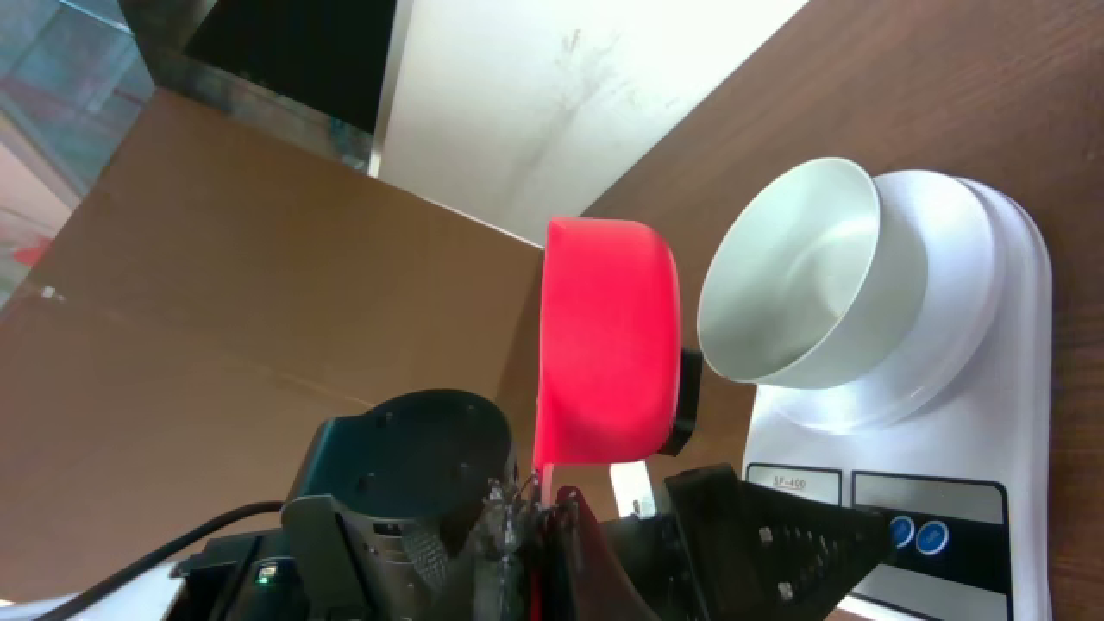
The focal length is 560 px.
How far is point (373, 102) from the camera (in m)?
1.113
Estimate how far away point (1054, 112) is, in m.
0.269
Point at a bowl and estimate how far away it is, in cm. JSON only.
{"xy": [802, 278], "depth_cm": 32.4}
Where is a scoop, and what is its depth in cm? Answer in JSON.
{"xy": [604, 347], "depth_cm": 10.5}
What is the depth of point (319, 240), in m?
1.012
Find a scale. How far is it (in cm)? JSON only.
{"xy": [992, 347], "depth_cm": 22.7}
